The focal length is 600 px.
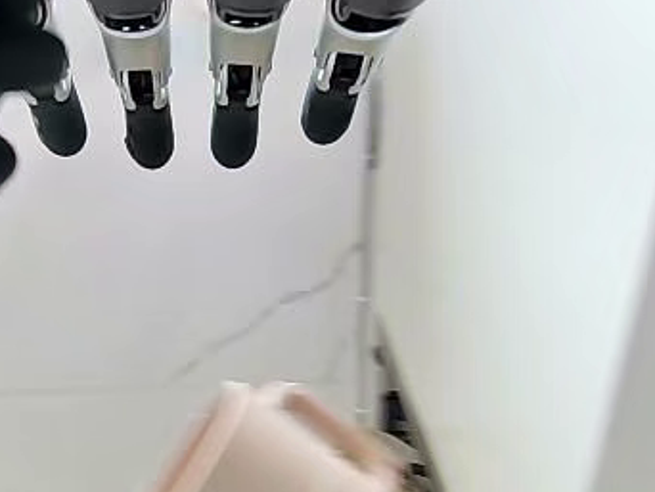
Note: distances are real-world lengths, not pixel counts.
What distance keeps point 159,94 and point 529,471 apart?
12.26 inches

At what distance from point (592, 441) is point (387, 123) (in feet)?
1.332

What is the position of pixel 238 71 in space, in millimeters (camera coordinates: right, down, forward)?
(-23, -46, 159)

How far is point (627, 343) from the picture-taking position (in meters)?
0.321

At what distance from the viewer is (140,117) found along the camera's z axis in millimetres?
168

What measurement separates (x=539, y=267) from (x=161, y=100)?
25.4 centimetres

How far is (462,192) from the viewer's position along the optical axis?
0.465 meters

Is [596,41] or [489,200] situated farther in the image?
[489,200]

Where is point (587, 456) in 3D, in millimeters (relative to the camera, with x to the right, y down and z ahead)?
(131, 110, 358)

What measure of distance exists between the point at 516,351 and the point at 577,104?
0.146m

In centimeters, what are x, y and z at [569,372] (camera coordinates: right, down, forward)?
(11.5, 6.2, 33.5)

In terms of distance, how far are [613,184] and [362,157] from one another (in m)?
0.545

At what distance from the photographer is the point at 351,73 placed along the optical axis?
16.1 centimetres

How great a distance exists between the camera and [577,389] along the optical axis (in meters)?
0.338

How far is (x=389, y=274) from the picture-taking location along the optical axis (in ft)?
2.211

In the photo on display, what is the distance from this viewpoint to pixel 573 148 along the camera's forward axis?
0.321 m

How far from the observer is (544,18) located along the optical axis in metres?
0.341

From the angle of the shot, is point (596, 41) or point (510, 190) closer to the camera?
point (596, 41)

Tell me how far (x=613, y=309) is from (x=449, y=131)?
0.218m

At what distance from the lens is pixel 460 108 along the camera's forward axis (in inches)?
18.39
